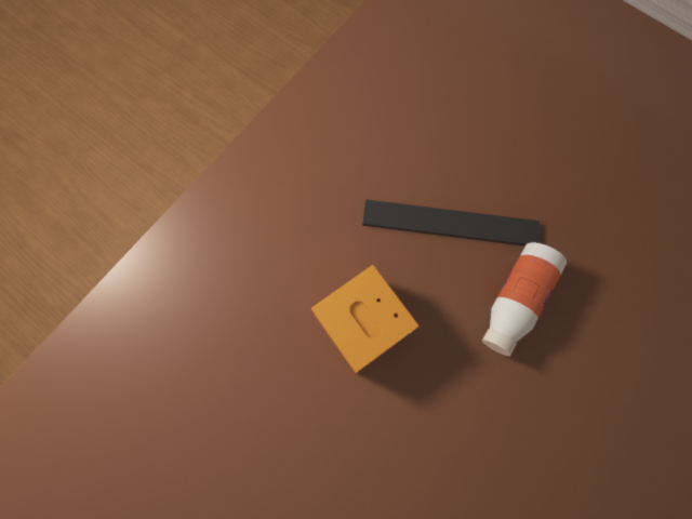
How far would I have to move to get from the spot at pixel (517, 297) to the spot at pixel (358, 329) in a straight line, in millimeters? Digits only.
161

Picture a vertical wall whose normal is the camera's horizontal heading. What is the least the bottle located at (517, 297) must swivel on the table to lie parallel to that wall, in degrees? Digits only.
58

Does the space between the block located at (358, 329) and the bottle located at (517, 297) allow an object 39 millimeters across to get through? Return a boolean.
true

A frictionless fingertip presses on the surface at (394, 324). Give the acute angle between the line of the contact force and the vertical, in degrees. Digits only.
0

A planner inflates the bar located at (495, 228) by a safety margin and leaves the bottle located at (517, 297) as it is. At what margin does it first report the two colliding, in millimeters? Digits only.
7

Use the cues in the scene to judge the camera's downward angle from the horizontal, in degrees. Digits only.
75

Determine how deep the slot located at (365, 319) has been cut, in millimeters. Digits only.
4

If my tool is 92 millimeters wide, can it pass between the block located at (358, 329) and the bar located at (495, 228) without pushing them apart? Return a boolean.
false

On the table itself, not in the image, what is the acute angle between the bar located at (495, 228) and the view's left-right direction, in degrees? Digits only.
8

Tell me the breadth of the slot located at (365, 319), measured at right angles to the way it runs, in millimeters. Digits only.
16

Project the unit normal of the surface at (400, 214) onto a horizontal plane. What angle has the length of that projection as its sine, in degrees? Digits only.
0

